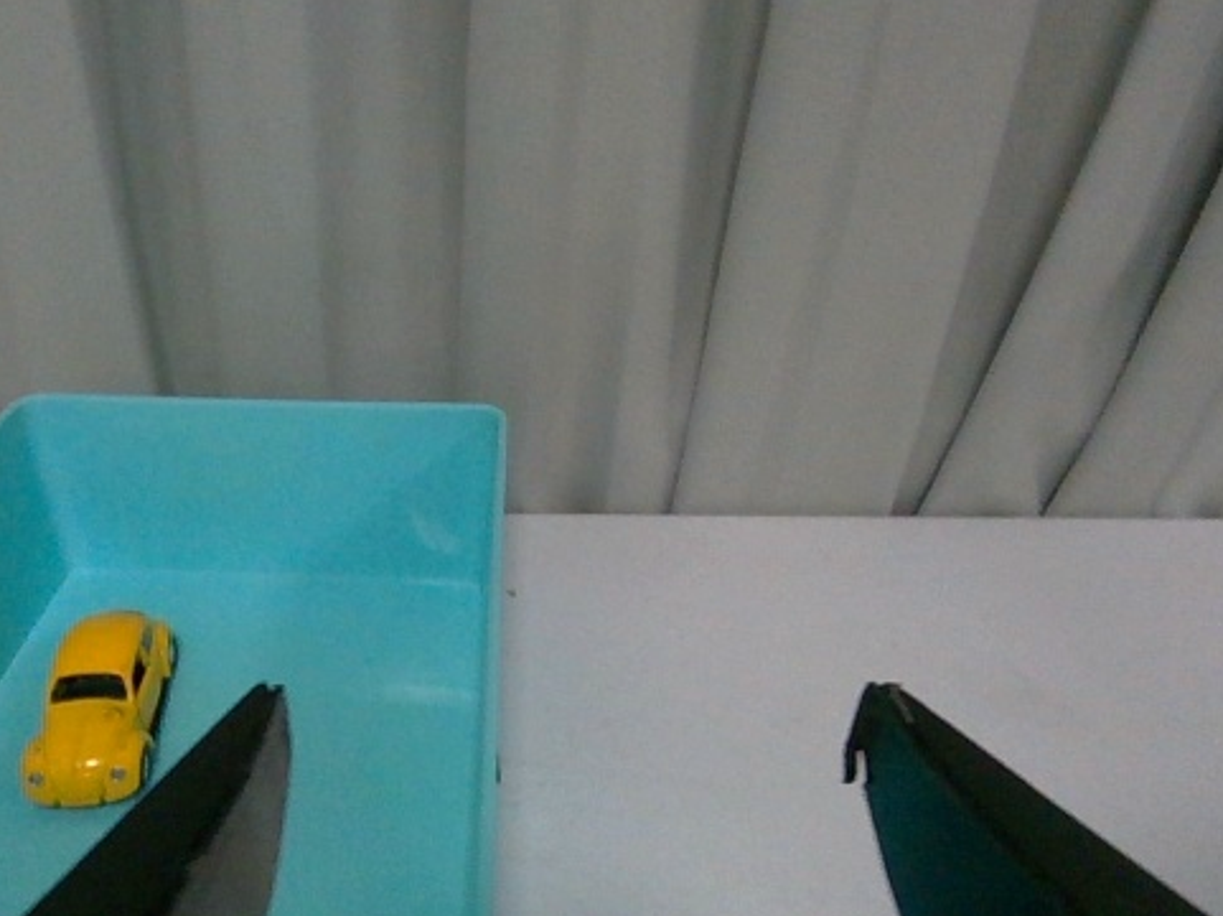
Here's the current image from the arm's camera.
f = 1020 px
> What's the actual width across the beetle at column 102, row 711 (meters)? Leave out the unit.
0.044
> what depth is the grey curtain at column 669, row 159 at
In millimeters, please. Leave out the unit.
470
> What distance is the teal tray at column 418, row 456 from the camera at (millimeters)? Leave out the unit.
494
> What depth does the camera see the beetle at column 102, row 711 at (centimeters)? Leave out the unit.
40.2
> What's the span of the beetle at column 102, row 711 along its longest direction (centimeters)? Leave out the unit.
8.7
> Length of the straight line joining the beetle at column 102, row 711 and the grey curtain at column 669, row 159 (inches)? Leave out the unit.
13.6
